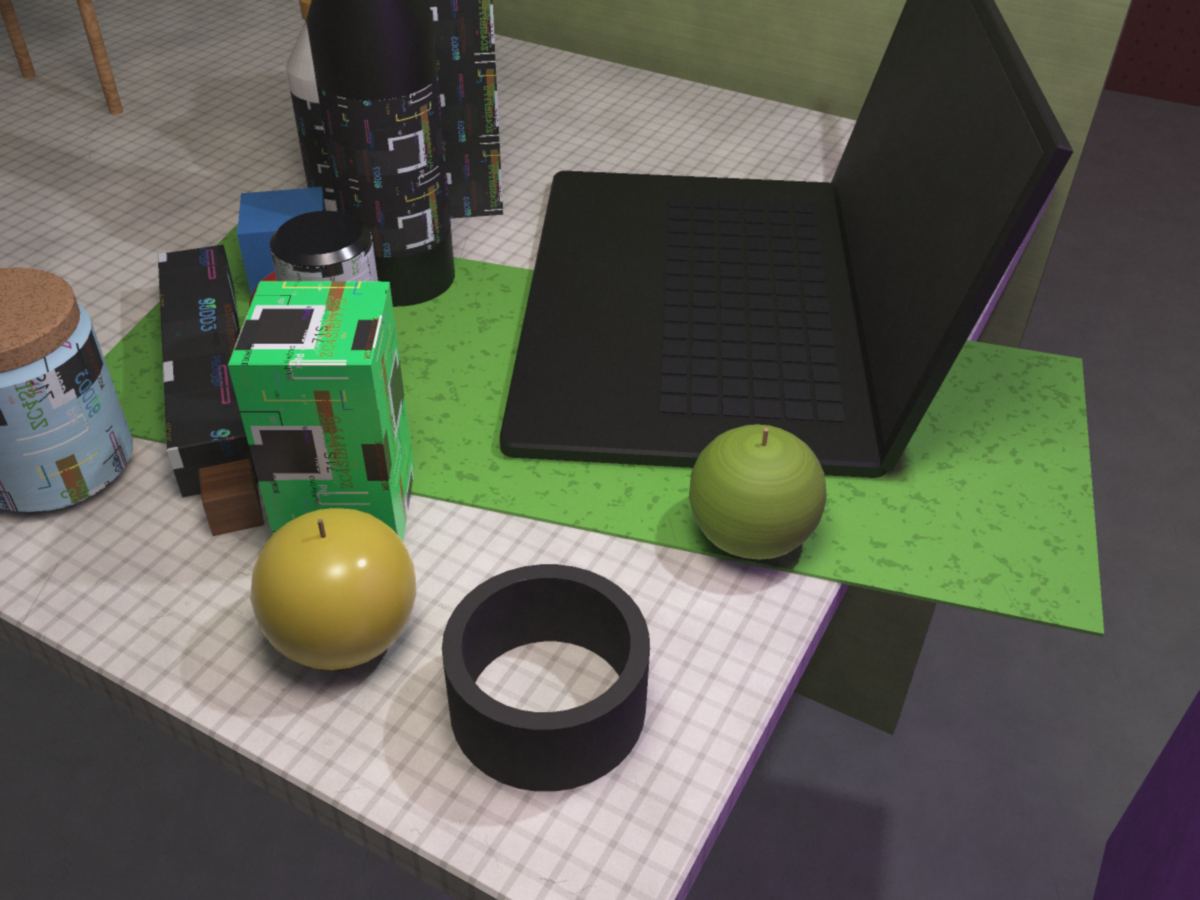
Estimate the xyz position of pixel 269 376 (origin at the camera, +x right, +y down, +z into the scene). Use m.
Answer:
(-0.153, -0.034, 0.517)

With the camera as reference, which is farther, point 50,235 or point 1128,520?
point 1128,520

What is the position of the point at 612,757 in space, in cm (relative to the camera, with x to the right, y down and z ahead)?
(0.6, 13.8, 50.3)

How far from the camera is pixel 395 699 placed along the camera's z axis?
53.7cm

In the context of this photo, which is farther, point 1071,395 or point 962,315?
point 1071,395

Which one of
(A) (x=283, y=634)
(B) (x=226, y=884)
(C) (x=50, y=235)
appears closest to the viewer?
(A) (x=283, y=634)

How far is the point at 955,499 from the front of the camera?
0.641 m

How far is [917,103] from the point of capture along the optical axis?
0.720 m

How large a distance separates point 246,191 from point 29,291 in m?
0.334

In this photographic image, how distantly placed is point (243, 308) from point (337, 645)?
0.346 meters

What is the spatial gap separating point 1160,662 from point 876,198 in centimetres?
117.3

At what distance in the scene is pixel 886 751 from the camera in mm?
1512

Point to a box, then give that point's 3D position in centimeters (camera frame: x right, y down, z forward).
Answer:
(199, 363), at (-23.8, -5.1, 66.6)

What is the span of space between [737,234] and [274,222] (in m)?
0.329

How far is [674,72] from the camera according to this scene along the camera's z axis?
1.103 m

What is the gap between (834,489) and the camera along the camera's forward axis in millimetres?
646

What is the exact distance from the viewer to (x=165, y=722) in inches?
21.35

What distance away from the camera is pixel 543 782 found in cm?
49.6
